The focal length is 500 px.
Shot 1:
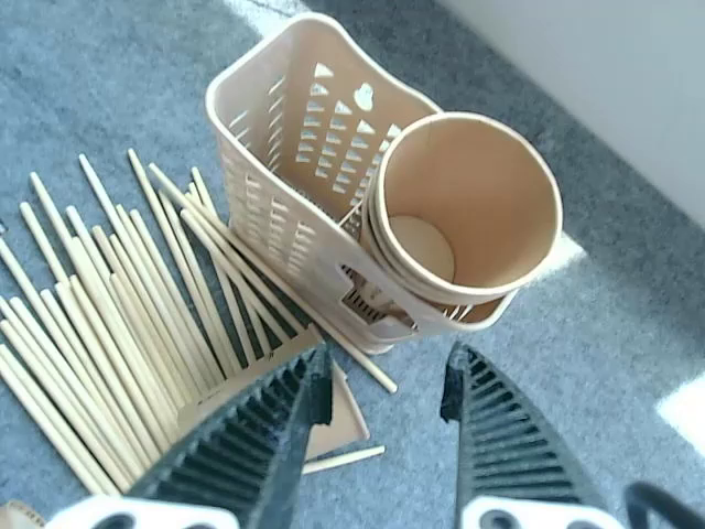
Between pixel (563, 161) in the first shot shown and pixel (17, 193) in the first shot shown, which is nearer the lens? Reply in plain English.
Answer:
The nearer one is pixel (17, 193) in the first shot shown.
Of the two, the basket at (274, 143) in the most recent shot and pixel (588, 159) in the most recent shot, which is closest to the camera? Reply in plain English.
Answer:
The basket at (274, 143) in the most recent shot, it seems.
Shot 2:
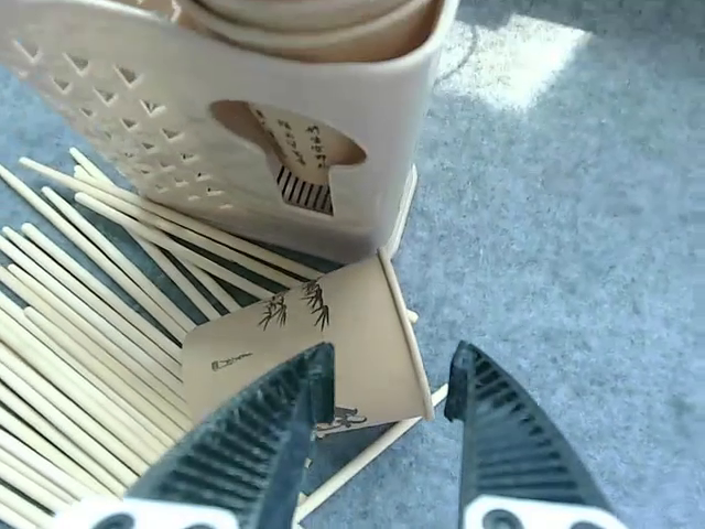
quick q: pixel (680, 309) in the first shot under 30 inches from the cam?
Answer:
Yep
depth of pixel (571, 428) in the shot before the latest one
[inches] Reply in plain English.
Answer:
Approximately 14.2 inches.
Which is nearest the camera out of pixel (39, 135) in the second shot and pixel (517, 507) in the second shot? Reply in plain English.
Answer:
Pixel (517, 507) in the second shot, by the look of it.
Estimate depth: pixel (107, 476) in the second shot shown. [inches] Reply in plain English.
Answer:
Depth: 9.0 inches.
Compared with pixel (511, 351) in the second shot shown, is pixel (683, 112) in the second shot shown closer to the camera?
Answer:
Nope
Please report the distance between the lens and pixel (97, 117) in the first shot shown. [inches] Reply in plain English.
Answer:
Somewhere near 13.6 inches.
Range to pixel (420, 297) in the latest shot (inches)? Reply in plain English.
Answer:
The camera is 10.1 inches from pixel (420, 297) in the latest shot.
